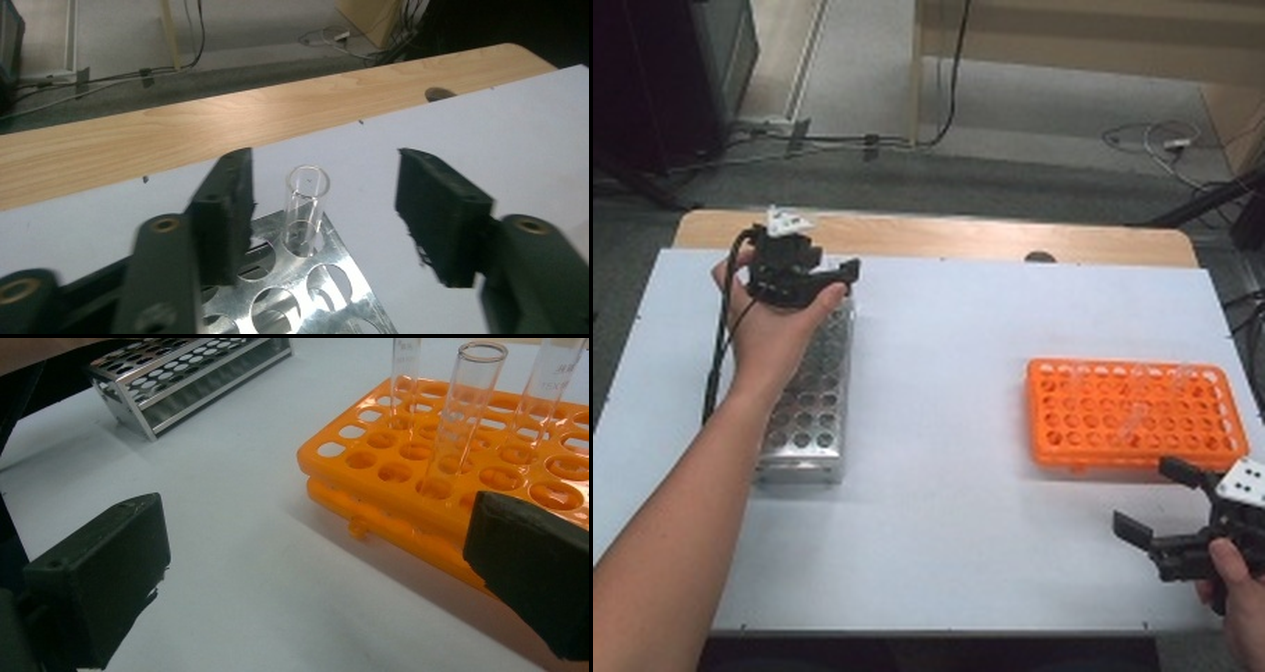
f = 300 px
What depth does the camera see the metal rack seen at [188, 373] at (cm)? Roughly is fine.
35
Measure the orange rack seen at [393, 497] to the metal rack seen at [188, 373], straight line. (Unit: cm) Roughly is fine.
30
From the camera's viewpoint, is point [107, 649] closer in than the orange rack seen at [393, 497]?
yep
So how far away from us is point [146, 626] in this picture (cm)? Roughly is fine.
18
Say which is nearer to the lens: point [319, 654] or point [464, 372].
point [464, 372]
As seen in the photo, which lies farther from the camera: point [526, 637] or point [331, 547]?
point [331, 547]
Give me the range from the camera to point [567, 455]. (Unit: cm) Roughly is fine.
15
